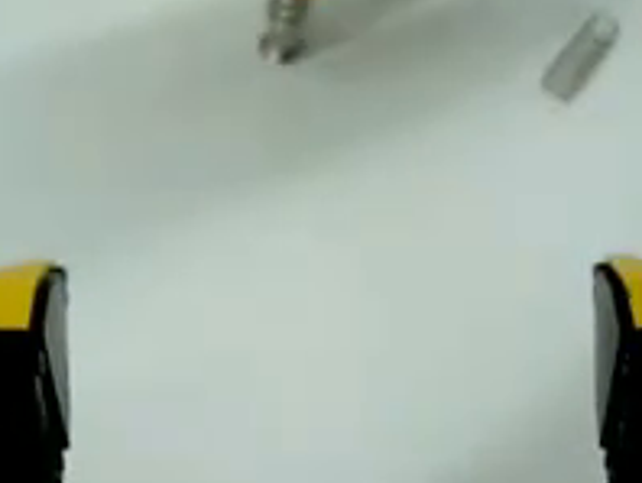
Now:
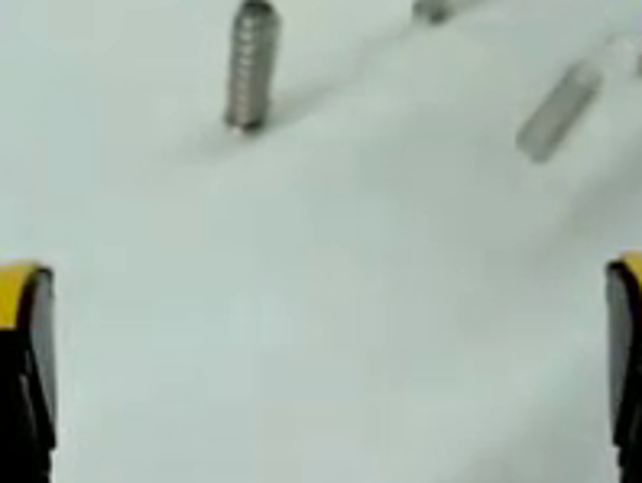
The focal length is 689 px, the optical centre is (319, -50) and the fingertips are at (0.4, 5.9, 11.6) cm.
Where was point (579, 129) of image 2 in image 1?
[598, 75]
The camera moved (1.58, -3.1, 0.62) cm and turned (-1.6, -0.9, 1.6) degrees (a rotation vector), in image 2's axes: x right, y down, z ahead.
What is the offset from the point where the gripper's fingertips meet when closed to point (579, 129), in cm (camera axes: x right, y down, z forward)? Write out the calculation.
Same point in image 1: (598, 75)
Lens distortion: significant, but it mostly cancels in the depth
With the camera's turn undone = (598, 75) rotated by (1.6, 0.9, -1.6) degrees = (613, 48)
Parallax in y = 48 - 129 = -81 px
Pixels from centre = 48 - (-50) = 98 px
Depth = (focal length * move down - pixels from centre * move ahead) / parallax = (689 * (-3.1) - 98 * 0.62) / (-81) = (-2135.9 - 60.76) / (-81) = -2196.66 / (-81) = 27.1 cm
Right of the camera ~ 11.1 cm
Down from the camera ~ 7.6 cm
From the fingertips = (right, down, depth) - fingertips = (11.1, 7.6, 27.1) - (0.4, 5.9, 11.6) = (10.7, 1.7, 15.5) cm
Would closing now pinch that exact spot? no
